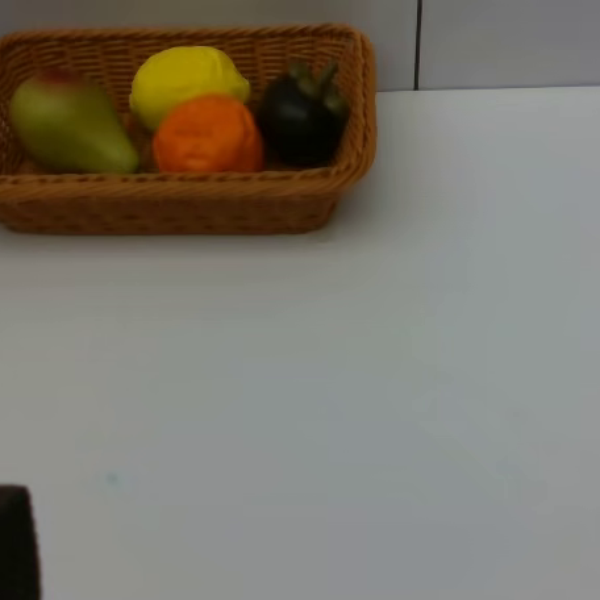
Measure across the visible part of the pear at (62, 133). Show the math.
True span ≈ 6.7 cm
Edges: (28, 152), (113, 108)
Span in pixels = √((113 - 28)² + (152 - 108)²) = 96 px
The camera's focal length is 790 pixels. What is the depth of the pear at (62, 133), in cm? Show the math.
Distance from the camera = focal length × true span / span in pixels = 790 × 6.7 / 96 = 55.1 cm
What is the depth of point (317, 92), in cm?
54.4
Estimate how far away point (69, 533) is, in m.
0.400
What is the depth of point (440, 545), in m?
0.386
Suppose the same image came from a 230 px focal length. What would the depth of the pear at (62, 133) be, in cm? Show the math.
Distance from the camera = focal length × true span / span in pixels = 230 × 6.7 / 96 = 16.1 cm
